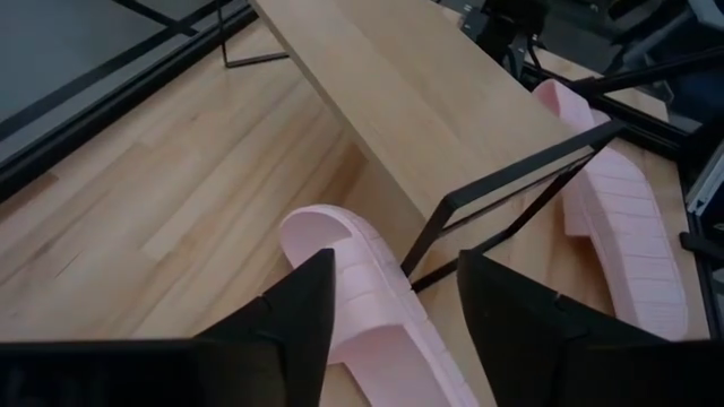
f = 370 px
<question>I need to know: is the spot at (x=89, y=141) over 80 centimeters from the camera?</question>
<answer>No</answer>
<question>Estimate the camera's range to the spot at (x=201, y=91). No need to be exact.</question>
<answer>48 centimeters from the camera.</answer>
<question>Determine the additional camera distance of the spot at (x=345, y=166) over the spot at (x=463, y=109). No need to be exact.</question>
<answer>13 centimeters farther.</answer>
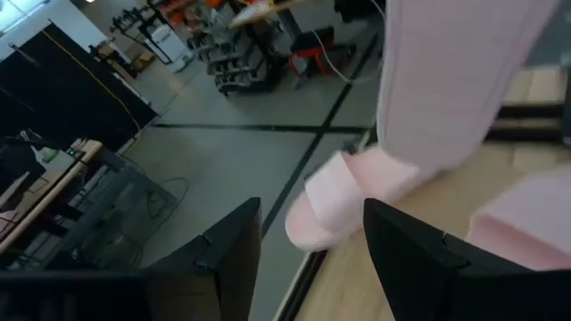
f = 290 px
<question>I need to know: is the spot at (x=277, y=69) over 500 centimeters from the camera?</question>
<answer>No</answer>
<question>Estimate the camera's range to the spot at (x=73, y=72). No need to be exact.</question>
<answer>357 centimeters from the camera.</answer>
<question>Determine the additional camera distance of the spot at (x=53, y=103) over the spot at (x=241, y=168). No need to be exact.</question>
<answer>97 centimeters farther.</answer>
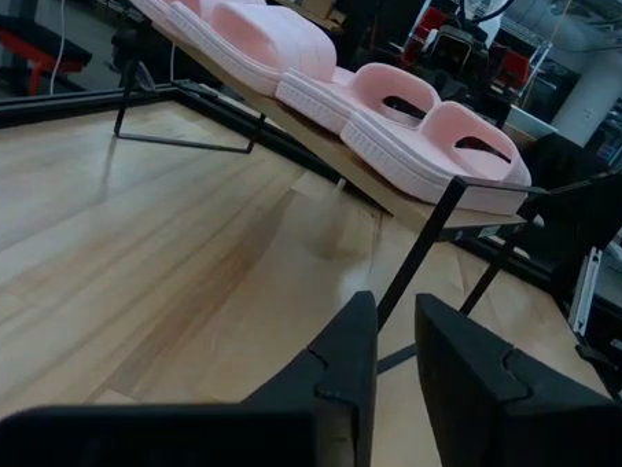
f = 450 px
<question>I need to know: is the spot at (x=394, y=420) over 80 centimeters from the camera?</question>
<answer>No</answer>
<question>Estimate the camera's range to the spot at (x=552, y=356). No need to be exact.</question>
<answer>54 centimeters from the camera.</answer>
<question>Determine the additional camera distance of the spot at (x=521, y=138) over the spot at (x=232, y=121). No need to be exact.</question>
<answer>142 centimeters farther.</answer>
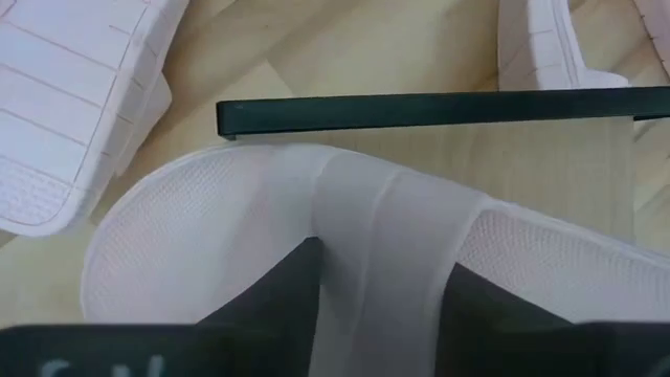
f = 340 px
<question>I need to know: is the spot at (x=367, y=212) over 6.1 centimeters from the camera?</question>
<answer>Yes</answer>
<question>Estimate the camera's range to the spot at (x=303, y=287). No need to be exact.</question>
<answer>7 centimeters from the camera.</answer>
